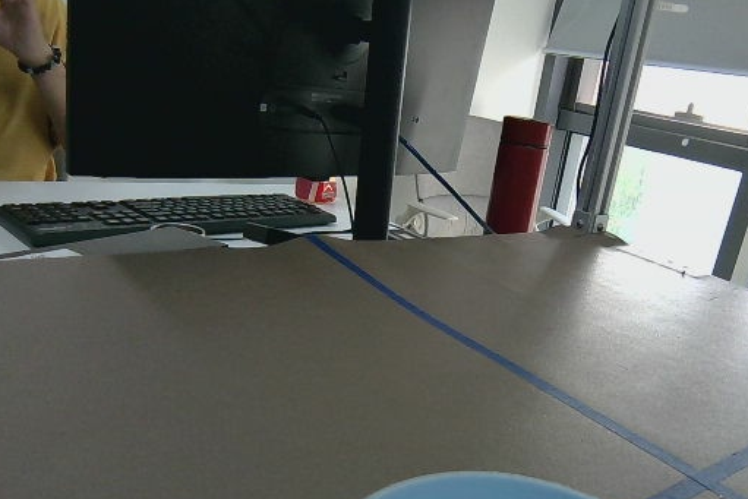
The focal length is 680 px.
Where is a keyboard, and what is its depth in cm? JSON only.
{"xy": [40, 223], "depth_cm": 79.2}
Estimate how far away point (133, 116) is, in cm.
57.0
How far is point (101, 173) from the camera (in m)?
0.573
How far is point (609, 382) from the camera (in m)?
0.438
